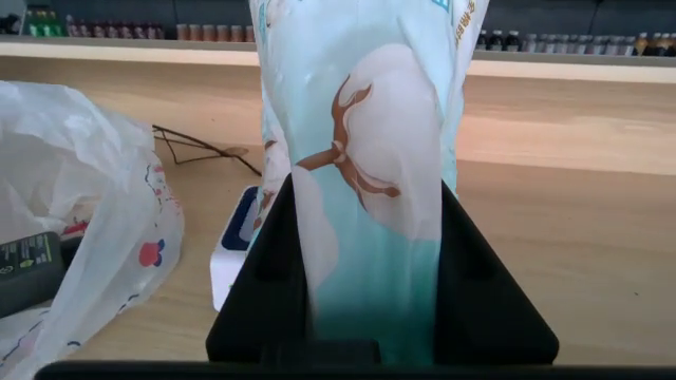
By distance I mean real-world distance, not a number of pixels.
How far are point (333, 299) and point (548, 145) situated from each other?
582 millimetres

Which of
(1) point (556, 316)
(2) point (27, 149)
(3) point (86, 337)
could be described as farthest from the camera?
(2) point (27, 149)

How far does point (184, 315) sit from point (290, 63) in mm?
276

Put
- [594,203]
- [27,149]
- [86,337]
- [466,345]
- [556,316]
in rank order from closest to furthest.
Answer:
1. [466,345]
2. [86,337]
3. [556,316]
4. [27,149]
5. [594,203]

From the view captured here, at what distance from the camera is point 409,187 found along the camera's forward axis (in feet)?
0.257

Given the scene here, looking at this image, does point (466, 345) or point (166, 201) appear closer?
point (466, 345)

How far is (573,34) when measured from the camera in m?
1.593

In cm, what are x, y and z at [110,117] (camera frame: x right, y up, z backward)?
(-24.8, 8.7, -37.3)

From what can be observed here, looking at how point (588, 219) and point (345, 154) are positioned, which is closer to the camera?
point (345, 154)

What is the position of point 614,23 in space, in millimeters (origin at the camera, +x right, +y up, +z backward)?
(1238, 796, -1572)

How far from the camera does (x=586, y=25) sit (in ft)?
5.178

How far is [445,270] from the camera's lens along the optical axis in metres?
0.080

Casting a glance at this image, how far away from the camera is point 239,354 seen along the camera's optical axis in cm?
6.5

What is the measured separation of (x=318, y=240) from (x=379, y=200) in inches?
0.66

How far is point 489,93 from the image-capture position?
521 millimetres

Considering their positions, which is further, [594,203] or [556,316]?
[594,203]

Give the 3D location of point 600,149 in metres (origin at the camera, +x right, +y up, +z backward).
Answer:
(0.402, 0.076, -0.539)

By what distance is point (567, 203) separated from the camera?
18.47 inches

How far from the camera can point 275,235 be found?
9.1 cm

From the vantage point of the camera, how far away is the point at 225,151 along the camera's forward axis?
61.0cm

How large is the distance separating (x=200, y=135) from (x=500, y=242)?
0.530m

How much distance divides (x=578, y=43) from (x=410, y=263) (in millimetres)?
1901
